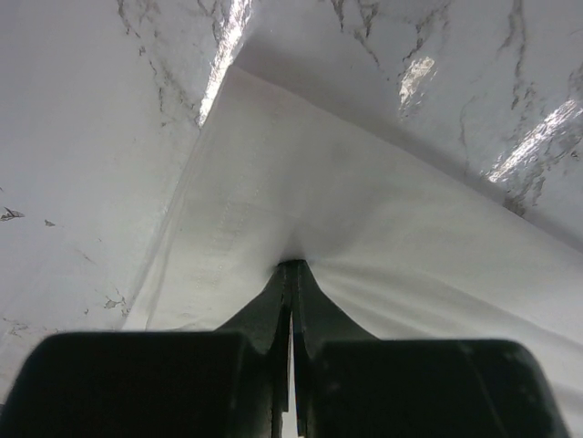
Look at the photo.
The distance from the spot at pixel (x=111, y=103) to the white cloth at (x=364, y=210) is 9 cm.
The white cloth at (x=364, y=210) is at a depth of 12 cm.
The depth of the spot at pixel (x=37, y=98) is 11 cm.
Relative to the camera, the spot at pixel (x=155, y=200) sits at a depth of 13 cm.
The 3D distance between the spot at pixel (x=155, y=200) and the spot at pixel (x=546, y=234) comes to 14 cm.
